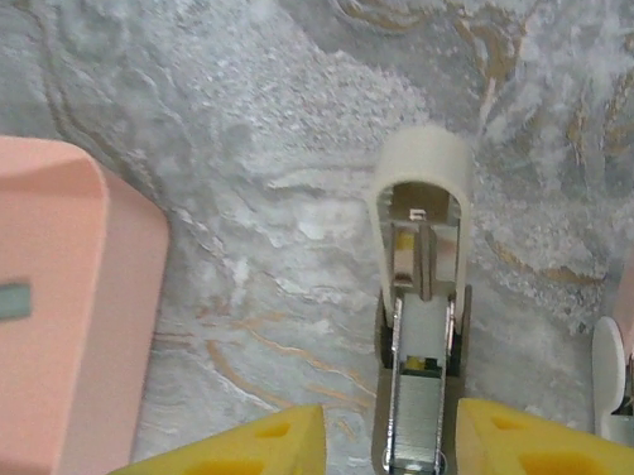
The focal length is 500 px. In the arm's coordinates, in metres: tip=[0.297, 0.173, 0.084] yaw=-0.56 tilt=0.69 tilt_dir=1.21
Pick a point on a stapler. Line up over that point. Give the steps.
Stapler: at (416, 315)
Going straight down, the gripper lands at: (420, 401)
Error right in the image ≈ 0.000 m
Error up in the image ≈ 0.025 m
Image right, in the arm's axes = (cos(yaw), sin(yaw)) = (cos(-0.56), sin(-0.56)) = (0.847, -0.531)
Image up, in the arm's axes = (-sin(yaw), cos(yaw)) = (0.531, 0.847)
Move = error right × image right + error up × image up = 0.000 × (0.847, -0.531) + 0.025 × (0.531, 0.847) = (0.013, 0.021) m
Goal = tip + move = (0.297, 0.173) + (0.013, 0.021) = (0.310, 0.194) m
Distance to move = √(0.013² + 0.021²) = 0.025 m
Lined up before the move (within 0.02 m)? 0.025 ≥ 0.02, so no
